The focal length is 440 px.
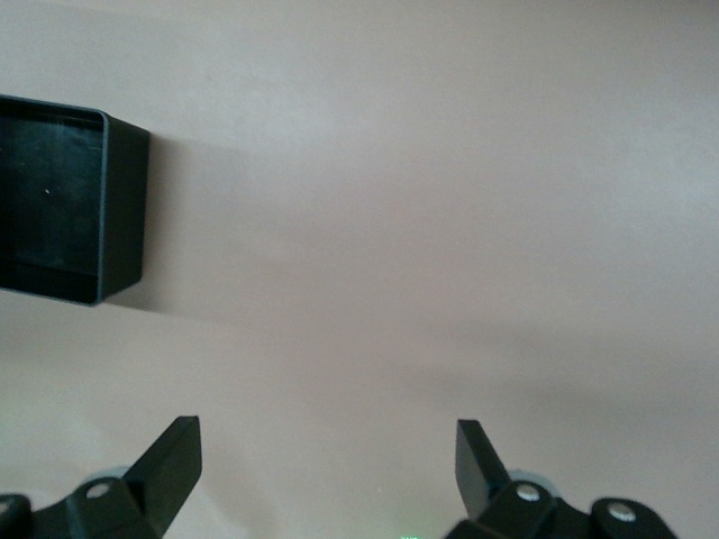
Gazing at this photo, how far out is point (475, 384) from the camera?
2.009 feet

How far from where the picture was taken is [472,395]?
0.616 m

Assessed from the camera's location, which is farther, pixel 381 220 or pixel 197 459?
pixel 381 220

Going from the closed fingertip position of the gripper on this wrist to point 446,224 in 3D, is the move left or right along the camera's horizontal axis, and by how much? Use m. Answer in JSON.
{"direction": "right", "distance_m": 0.123}

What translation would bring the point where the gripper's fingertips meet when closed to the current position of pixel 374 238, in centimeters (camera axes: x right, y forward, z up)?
(2.8, 43.1, 10.4)

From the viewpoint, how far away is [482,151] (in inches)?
22.05

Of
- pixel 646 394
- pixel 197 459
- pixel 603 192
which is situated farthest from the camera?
pixel 646 394

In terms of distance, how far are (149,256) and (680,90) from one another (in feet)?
2.409

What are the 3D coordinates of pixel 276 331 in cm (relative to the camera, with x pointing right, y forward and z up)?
(-12.4, 63.3, -8.8)

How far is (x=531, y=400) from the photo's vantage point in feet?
1.992

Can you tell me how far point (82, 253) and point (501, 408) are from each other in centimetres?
64.4

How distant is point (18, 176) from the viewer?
61.8cm

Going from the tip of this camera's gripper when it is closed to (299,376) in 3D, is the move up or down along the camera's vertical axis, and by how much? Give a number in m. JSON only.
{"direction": "down", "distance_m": 0.096}

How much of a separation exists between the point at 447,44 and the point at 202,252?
43.3 cm

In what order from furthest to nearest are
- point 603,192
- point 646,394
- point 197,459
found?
point 646,394
point 603,192
point 197,459

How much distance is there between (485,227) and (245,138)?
34.6 cm

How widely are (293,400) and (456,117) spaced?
45.9 cm

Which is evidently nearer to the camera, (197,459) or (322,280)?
(197,459)

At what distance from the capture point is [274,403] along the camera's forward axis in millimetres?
652

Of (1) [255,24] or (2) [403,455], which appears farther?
(2) [403,455]

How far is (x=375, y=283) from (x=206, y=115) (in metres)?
0.328

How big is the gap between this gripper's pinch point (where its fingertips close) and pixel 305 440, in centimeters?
53.7

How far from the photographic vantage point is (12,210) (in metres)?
0.628

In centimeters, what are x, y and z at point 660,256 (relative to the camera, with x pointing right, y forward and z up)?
(38.5, 55.7, 1.9)

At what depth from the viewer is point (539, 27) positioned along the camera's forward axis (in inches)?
20.83

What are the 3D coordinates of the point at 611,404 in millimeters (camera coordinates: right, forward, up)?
(344, 596, -185)

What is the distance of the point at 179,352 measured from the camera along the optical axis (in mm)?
656
